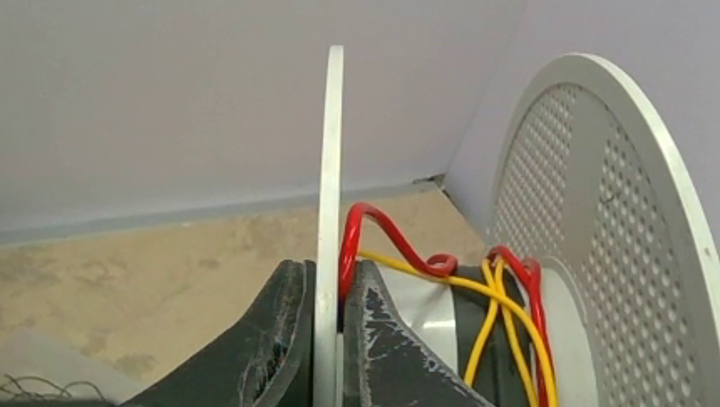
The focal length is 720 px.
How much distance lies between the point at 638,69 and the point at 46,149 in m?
0.677

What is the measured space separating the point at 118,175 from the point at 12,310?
18.7 cm

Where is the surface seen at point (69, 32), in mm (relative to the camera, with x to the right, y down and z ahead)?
(-279, -164, 684)

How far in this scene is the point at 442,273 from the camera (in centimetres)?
18.0

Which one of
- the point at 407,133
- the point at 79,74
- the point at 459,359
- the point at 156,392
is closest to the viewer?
the point at 156,392

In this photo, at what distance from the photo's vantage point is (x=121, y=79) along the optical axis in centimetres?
74.8

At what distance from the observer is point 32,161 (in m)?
0.767

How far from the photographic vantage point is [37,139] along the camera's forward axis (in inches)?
29.52

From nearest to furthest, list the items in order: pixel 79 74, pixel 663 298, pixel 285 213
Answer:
pixel 663 298
pixel 79 74
pixel 285 213

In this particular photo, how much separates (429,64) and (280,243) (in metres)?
0.308

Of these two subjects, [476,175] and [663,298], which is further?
[476,175]

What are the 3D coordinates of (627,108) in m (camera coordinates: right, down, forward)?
(0.060, -0.022, 0.160)

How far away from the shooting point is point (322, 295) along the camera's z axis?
0.117 m

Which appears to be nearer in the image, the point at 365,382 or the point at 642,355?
the point at 365,382

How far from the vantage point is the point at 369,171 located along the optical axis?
105.5 cm

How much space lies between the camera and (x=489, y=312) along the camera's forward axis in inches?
6.85

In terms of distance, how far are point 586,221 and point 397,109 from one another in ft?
2.694

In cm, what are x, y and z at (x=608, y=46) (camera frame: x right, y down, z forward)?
(30.7, -19.4, 87.0)

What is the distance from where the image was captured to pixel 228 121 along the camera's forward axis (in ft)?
2.813

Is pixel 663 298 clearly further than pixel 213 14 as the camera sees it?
No

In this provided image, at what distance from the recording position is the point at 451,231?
1.043 meters

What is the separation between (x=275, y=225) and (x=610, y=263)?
791 millimetres

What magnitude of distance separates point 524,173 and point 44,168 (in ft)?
2.243
